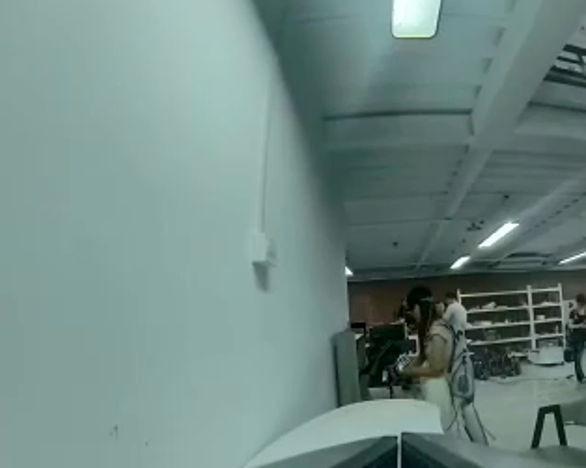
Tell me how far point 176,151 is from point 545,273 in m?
5.46

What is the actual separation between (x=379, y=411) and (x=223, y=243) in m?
0.81

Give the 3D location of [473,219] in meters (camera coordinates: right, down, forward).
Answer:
(2.498, -0.315, 3.491)

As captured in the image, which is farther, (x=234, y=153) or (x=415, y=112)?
(x=415, y=112)

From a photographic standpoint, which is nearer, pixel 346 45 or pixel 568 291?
pixel 346 45

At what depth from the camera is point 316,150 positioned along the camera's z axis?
1858 mm

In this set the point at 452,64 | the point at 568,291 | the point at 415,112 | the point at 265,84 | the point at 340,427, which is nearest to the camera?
the point at 340,427

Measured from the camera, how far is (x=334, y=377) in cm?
171.0

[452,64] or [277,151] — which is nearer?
[277,151]

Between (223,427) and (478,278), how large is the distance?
4.80m

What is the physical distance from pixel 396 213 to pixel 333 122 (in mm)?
1994

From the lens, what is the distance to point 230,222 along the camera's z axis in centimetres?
77.9

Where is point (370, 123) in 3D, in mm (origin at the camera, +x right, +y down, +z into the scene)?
(529, -837, 2054)

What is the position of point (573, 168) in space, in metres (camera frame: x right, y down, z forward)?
(2.912, -0.927, 2.108)

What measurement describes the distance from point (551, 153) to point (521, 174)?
1.521 ft

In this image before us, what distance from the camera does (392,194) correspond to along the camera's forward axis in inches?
127.50

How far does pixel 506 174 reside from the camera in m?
2.50

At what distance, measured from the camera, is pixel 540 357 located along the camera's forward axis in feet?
10.12

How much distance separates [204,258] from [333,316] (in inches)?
56.46

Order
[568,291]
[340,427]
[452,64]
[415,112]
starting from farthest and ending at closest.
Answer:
[568,291] > [415,112] > [452,64] > [340,427]

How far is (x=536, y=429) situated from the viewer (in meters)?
0.74

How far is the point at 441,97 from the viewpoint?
175.5 cm

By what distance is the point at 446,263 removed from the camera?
168.17 inches
